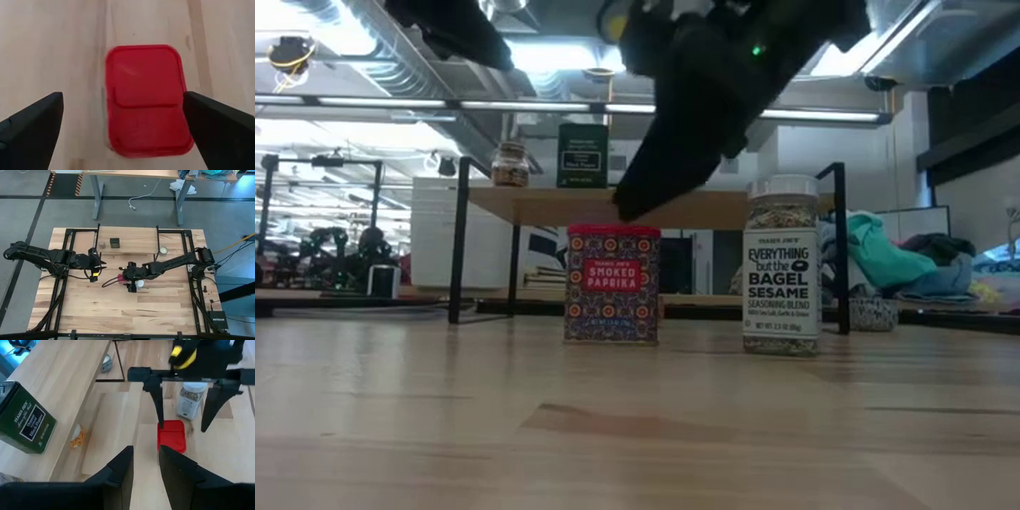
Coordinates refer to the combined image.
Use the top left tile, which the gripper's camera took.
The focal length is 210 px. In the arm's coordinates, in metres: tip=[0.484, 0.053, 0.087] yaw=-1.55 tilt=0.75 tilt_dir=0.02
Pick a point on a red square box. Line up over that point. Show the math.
Red square box: at (146, 98)
Where the gripper would land: (124, 105)
Offset right in the image ~ 0.012 m
Offset up in the image ~ 0.004 m
Image right, in the arm's axes = (cos(yaw), sin(yaw)) = (cos(-1.55), sin(-1.55)) = (0.021, -1.000)
Image up, in the arm's axes = (-sin(yaw), cos(yaw)) = (1.000, 0.021)
Move = offset right * image right + offset up * image up = 0.012 * (0.021, -1.000) + 0.004 * (1.000, 0.021) = (0.004, -0.012) m
Goal = tip + move = (0.484, 0.053) + (0.004, -0.012) = (0.488, 0.041) m
Distance to move = sqrt(0.004**2 + (-0.012)**2) = 0.013 m
Lined up before the move (within 0.02 m)? 0.013 < 0.02, so yes
